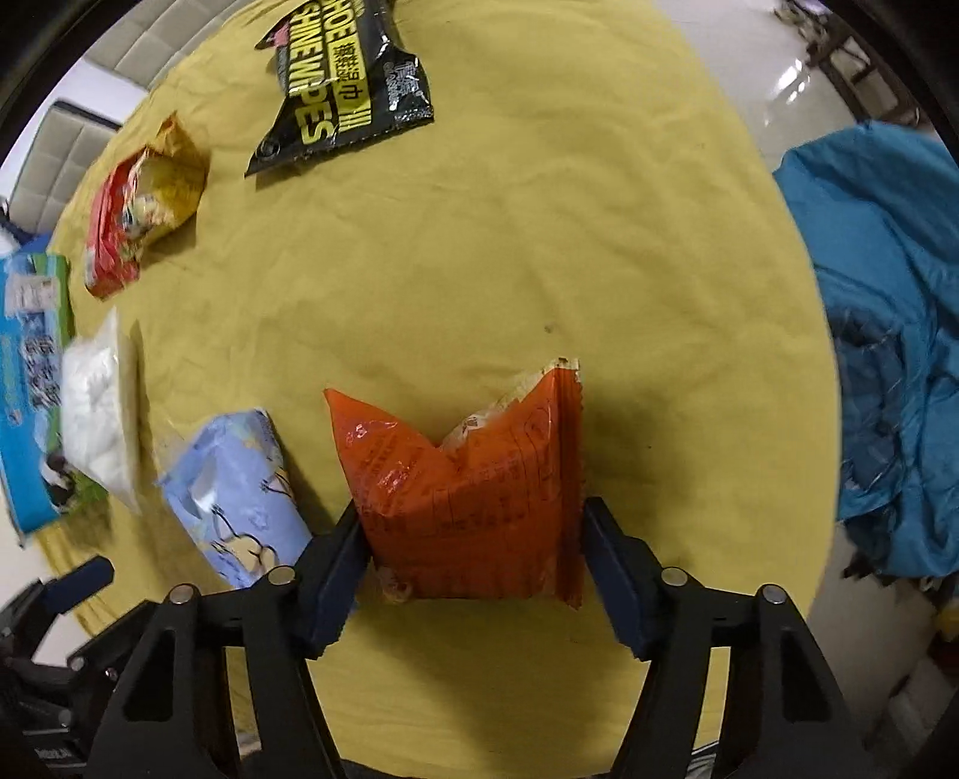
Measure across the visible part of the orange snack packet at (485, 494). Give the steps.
Real size: about 6.2 cm
Opposite edges: (357, 510), (582, 482)
Size in the image = sqrt((582 - 357)^2 + (510 - 482)^2) = 227 px
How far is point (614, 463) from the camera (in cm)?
11.3
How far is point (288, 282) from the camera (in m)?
0.127
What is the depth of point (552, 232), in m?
0.104
